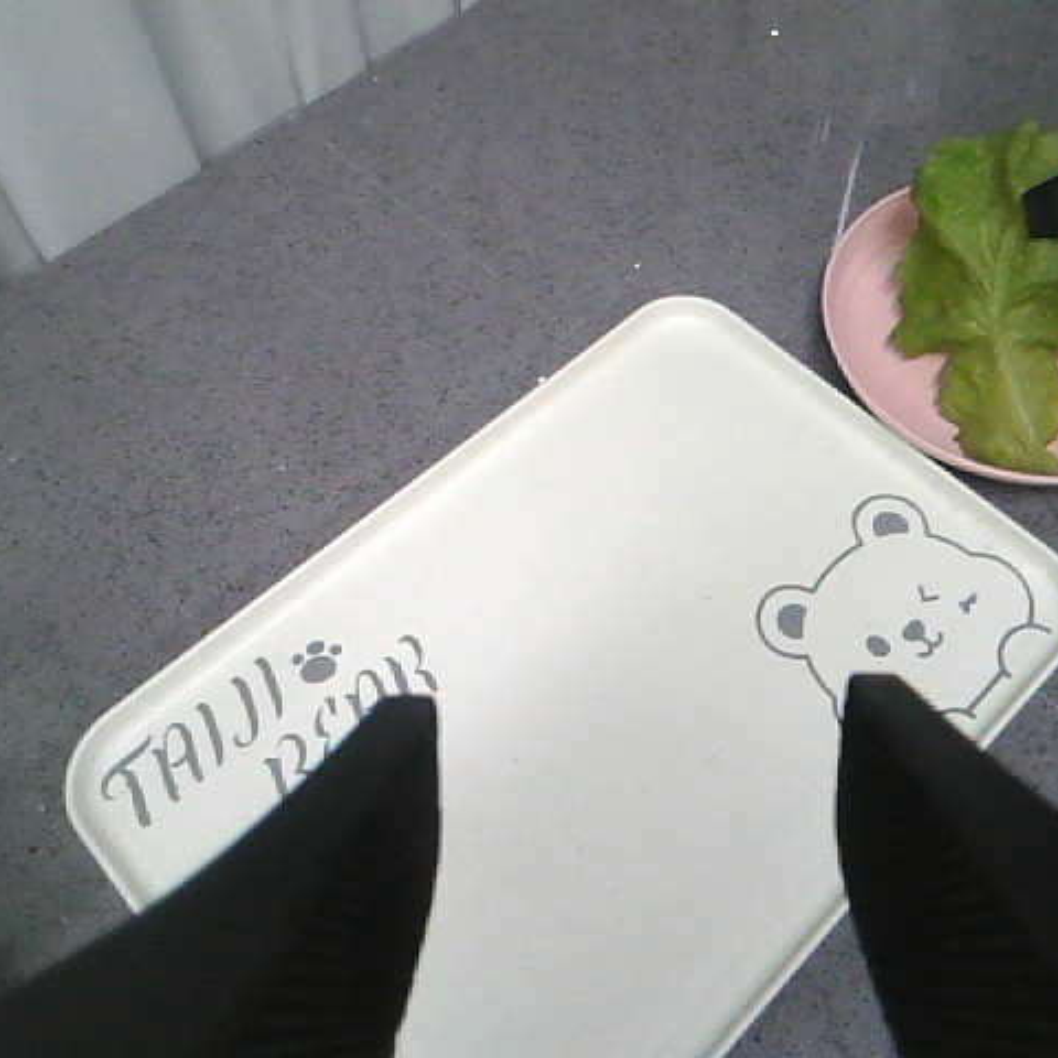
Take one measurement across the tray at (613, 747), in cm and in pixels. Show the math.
Physical size ≈ 26.4 cm
Edge pixels: (355, 526), (825, 929)
Size in pixels = √((825 - 355)² + (929 - 526)²) = 619 px
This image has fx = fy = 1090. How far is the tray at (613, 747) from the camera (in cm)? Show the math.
Depth = focal length × physical size / size in pixels = 1090 × 26.4 / 619 = 46.5 cm
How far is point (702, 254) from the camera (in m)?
0.606
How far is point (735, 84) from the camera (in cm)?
68.4
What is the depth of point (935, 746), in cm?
9.9
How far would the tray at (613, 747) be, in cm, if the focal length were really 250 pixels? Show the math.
Depth = focal length × physical size / size in pixels = 250 × 26.4 / 619 = 10.7 cm
